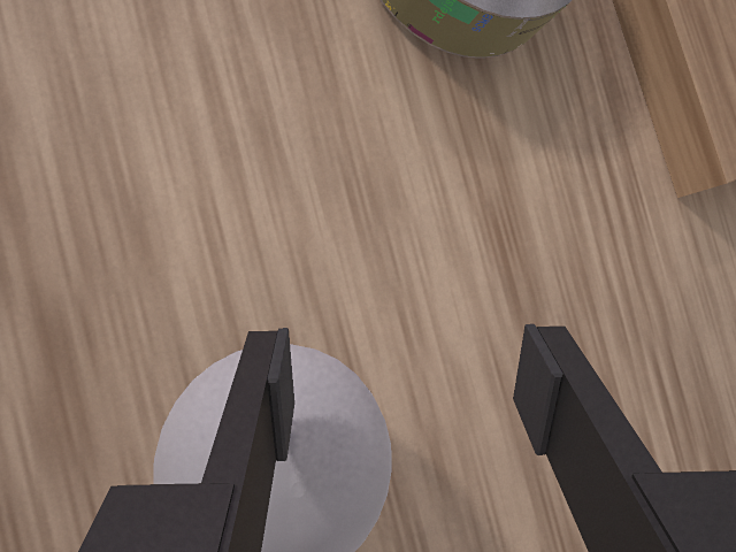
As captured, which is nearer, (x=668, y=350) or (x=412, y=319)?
(x=412, y=319)

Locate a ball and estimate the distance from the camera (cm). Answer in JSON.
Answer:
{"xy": [322, 453], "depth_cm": 11.2}

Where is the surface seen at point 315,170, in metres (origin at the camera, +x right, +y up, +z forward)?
(-0.018, 0.036, 0.181)

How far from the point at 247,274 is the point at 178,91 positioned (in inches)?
2.48

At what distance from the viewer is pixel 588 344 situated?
20.8 cm

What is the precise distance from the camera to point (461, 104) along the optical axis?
20.2 cm

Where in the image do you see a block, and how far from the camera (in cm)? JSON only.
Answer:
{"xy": [687, 84], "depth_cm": 21.3}

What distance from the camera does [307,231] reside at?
0.581 feet

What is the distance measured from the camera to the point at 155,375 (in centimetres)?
15.7

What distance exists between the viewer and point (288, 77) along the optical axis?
18.1cm

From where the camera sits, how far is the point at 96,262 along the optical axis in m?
0.156

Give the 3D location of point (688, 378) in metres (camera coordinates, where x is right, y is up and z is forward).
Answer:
(0.135, -0.043, 0.222)

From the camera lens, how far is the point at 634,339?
215 mm

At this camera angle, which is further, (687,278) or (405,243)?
(687,278)

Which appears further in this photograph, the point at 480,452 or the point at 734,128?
the point at 734,128

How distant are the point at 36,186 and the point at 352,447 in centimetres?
11.9

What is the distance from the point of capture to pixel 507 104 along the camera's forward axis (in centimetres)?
20.9

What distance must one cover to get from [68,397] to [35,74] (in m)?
0.096

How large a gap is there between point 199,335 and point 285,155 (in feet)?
0.216
